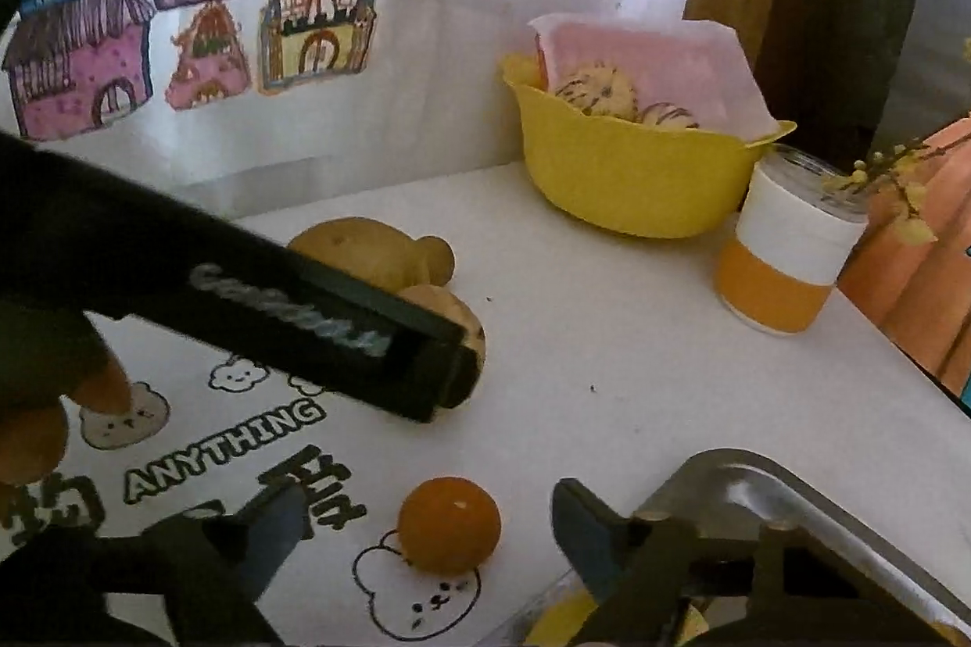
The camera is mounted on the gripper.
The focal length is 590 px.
width of the small orange round fruit in scene:
0.035 m
